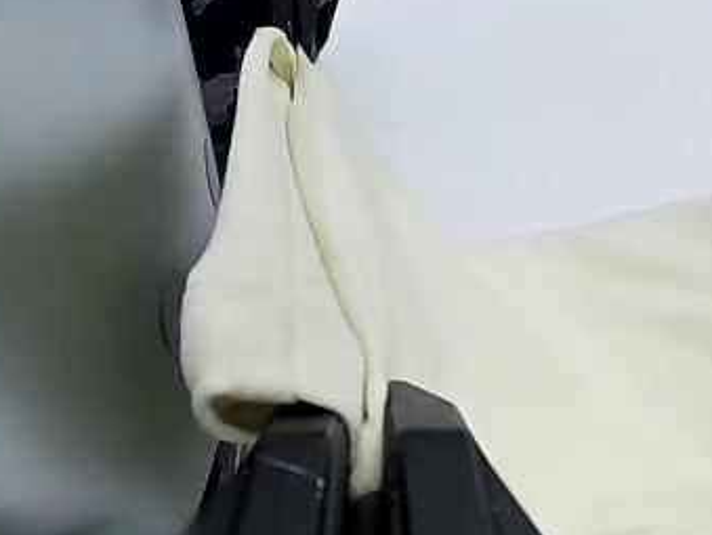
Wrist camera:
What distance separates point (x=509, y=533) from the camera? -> 0.062 m
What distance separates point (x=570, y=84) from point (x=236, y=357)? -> 0.385 m
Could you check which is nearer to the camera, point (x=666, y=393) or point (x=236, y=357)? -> point (x=236, y=357)
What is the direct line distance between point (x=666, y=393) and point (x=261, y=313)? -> 0.174 m
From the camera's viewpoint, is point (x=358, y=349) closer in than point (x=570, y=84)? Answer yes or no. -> yes
